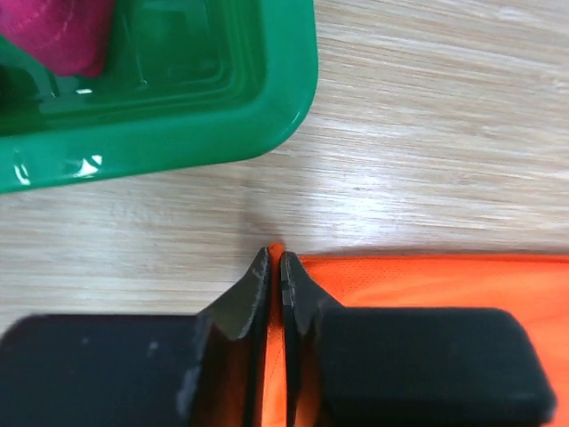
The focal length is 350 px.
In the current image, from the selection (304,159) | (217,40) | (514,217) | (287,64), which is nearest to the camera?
(287,64)

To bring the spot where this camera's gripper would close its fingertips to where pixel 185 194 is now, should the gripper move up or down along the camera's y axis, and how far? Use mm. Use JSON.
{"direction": "up", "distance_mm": 27}

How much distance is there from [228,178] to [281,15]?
80 millimetres

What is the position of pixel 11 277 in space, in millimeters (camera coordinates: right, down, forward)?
(-111, 25, 140)

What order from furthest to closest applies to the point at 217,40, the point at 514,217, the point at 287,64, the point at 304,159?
the point at 514,217
the point at 304,159
the point at 217,40
the point at 287,64

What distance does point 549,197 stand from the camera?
0.170 meters

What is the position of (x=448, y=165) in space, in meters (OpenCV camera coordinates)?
(0.073, -0.022, 0.156)

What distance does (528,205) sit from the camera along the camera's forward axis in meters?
0.169

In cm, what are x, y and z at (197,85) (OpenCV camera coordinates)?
(-3.2, -4.7, 12.6)

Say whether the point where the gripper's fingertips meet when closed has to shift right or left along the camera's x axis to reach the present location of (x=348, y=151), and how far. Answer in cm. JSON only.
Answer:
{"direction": "right", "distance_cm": 3.0}

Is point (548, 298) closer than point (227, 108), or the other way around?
point (227, 108)

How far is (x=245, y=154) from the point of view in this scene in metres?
0.079

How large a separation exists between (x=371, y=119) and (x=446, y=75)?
0.120 feet

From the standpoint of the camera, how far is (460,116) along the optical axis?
150mm

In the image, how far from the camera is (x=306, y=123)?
0.140m

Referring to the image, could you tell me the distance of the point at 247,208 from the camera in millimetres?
147

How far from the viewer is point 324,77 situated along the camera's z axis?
5.35 inches

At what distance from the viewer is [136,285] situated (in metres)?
0.150

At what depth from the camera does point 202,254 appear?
15.1 cm

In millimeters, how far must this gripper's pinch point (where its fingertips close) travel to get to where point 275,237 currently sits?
10

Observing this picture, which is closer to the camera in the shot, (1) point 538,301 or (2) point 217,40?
(2) point 217,40

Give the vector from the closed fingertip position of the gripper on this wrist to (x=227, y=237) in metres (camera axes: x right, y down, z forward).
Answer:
(-0.022, -0.009, 0.001)

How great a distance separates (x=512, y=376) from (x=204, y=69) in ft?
0.413

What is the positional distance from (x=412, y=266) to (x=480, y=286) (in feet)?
0.135

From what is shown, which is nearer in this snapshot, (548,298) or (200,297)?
(200,297)
